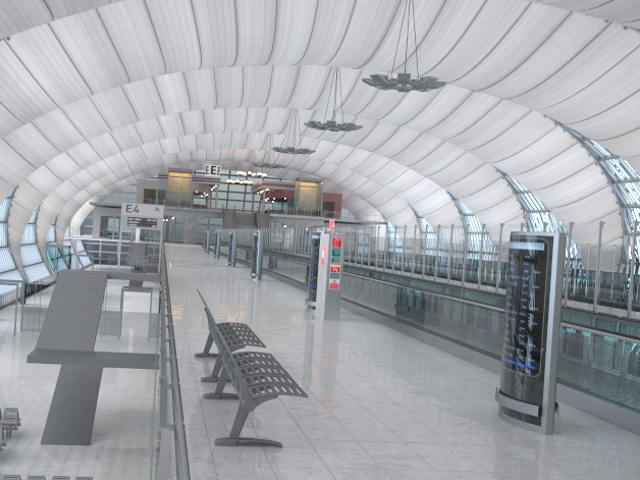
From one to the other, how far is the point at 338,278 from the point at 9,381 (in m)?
22.8

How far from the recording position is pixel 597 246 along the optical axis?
521 inches

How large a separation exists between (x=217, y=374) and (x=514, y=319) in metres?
3.37

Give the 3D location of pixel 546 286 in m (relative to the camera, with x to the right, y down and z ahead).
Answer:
(2.12, 0.44, 8.49)

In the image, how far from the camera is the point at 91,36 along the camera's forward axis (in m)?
43.8

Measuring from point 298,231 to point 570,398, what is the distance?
106 ft

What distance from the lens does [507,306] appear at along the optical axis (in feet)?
30.0

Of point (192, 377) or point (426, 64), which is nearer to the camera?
point (192, 377)

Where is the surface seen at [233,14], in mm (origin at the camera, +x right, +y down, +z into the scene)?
(-4284, -11189, 44898)

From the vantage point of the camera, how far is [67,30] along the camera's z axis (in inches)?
1692

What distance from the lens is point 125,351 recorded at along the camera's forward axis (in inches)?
1911

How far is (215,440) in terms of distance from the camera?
7095mm

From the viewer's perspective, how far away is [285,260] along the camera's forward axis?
114ft

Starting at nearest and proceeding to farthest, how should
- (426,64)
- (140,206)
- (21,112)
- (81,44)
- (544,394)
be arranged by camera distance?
1. (544,394)
2. (140,206)
3. (81,44)
4. (21,112)
5. (426,64)

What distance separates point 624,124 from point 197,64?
24.5m

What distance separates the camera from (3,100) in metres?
45.3

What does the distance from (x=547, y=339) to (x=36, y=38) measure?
39.1m

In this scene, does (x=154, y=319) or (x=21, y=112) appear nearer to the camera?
(x=21, y=112)

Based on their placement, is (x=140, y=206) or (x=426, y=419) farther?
(x=140, y=206)

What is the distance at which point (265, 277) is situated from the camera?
121 ft

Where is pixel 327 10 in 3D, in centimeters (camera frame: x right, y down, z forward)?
(38, -1151, 4547)

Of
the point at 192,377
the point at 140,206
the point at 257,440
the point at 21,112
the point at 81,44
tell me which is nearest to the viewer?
the point at 257,440

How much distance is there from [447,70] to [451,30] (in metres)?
4.69
